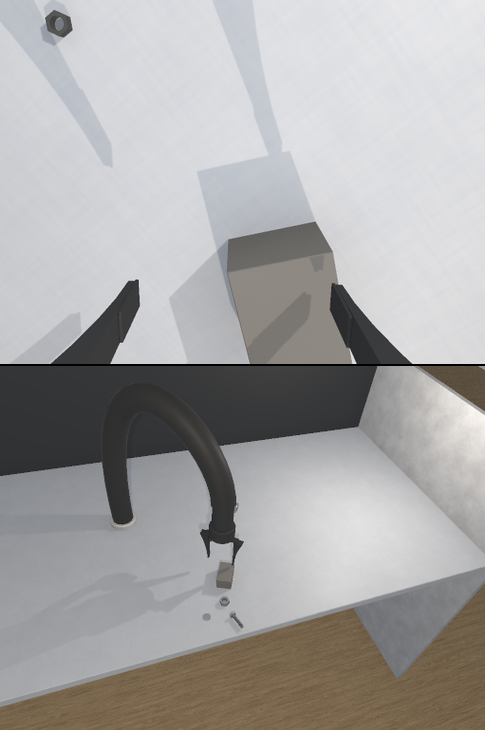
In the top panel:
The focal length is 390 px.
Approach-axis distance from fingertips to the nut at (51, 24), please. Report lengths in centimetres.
Around 4.1cm to go.

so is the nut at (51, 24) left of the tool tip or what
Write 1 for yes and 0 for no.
1

